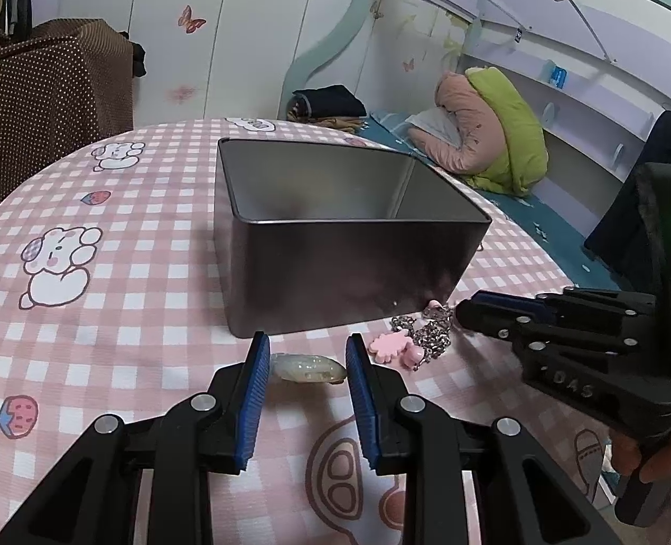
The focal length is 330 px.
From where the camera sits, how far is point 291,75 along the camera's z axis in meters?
1.35

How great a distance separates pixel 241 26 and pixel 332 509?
5.227 feet

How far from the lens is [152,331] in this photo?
0.464 feet

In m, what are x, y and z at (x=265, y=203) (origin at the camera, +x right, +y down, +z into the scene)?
(-0.047, -0.047, 0.213)

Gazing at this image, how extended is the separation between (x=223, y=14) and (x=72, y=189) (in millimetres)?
1339

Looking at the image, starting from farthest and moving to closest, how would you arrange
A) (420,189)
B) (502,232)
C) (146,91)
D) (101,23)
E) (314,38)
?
(314,38), (146,91), (101,23), (502,232), (420,189)

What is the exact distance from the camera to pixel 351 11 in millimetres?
1223

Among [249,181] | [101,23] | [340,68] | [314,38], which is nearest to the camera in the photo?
[249,181]

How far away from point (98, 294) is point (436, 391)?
19.2 cm

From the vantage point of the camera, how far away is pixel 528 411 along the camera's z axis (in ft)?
0.51

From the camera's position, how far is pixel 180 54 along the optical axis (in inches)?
41.47

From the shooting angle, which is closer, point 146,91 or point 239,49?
point 146,91

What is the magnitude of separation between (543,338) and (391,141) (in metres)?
1.53

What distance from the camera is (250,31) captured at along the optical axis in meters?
1.13

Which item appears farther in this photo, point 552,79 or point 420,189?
point 552,79

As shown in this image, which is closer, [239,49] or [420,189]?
[420,189]

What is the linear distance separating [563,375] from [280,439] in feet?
0.38

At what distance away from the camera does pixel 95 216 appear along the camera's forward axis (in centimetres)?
19.3

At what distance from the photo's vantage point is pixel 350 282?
154mm

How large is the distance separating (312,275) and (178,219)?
5.23 inches

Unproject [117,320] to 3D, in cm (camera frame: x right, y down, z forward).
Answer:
(-11.1, 2.6, 13.8)

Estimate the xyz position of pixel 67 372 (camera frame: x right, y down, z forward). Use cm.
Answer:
(-12.3, 4.9, 10.7)

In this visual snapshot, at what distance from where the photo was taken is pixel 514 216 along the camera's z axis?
3.965 feet
